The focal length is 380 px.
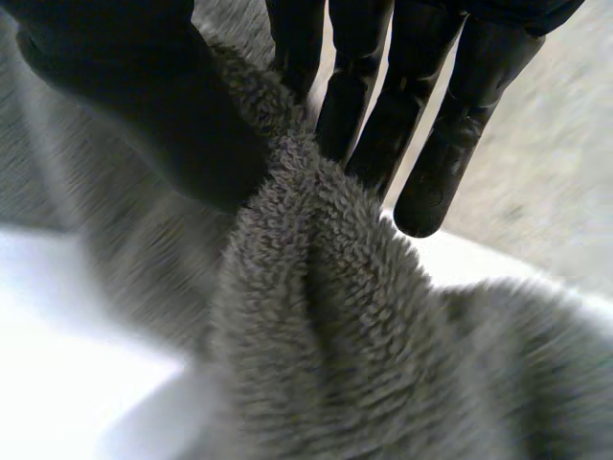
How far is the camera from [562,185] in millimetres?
552

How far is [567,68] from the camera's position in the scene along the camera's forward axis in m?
0.53

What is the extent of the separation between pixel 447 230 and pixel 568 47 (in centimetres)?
30.9

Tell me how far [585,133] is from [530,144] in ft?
0.23

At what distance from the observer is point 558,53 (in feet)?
1.74

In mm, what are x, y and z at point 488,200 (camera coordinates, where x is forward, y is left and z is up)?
(598, -296, 42)

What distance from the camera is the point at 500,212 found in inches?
23.36

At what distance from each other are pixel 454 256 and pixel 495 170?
0.592 ft

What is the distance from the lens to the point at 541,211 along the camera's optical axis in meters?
0.57

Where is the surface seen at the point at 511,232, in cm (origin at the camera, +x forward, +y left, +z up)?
(58.9, -32.8, -0.9)

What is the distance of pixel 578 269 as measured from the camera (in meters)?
0.56

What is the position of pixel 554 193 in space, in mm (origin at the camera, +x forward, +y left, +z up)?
(558, -375, 50)

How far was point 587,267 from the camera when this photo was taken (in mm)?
552

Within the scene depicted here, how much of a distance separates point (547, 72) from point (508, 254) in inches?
10.80

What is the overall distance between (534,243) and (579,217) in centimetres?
7.0

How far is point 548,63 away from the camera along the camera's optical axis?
1.767 ft

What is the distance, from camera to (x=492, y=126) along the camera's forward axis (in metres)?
0.58

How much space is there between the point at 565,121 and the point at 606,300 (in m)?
0.27
